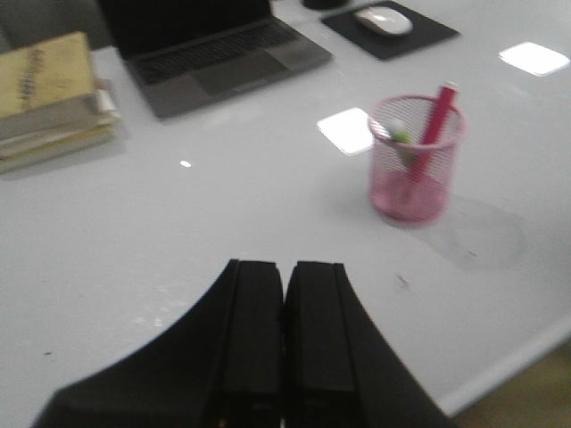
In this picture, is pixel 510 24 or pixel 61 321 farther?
pixel 510 24

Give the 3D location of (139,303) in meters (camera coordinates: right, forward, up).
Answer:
(-0.134, 0.402, -0.100)

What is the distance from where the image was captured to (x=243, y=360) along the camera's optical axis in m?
0.08

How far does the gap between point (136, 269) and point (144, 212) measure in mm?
81

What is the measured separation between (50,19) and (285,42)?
580 millimetres

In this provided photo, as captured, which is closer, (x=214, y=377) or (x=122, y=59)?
(x=214, y=377)

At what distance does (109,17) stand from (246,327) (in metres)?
0.76

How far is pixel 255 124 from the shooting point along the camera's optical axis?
606 mm

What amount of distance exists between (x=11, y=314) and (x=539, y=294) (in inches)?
18.51

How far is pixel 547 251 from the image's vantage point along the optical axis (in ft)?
1.34

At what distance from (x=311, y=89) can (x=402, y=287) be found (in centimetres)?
36.8

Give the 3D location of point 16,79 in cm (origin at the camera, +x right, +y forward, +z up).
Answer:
(-37.5, 61.3, 15.9)

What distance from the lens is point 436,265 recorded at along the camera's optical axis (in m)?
0.41

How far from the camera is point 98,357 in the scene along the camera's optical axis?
1.203ft

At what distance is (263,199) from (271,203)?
0.01 meters

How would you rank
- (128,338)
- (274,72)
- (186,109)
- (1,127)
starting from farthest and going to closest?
(274,72) > (186,109) > (1,127) > (128,338)

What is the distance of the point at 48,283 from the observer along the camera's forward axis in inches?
16.86

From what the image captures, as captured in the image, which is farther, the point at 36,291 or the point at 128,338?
the point at 36,291

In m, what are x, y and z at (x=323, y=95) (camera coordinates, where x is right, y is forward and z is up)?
(0.055, 0.646, 0.145)

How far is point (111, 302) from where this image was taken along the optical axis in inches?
15.95

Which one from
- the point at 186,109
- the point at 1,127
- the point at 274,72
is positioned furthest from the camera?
the point at 274,72

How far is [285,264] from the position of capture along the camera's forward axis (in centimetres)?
42.2

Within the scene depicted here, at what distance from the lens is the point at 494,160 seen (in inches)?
20.00
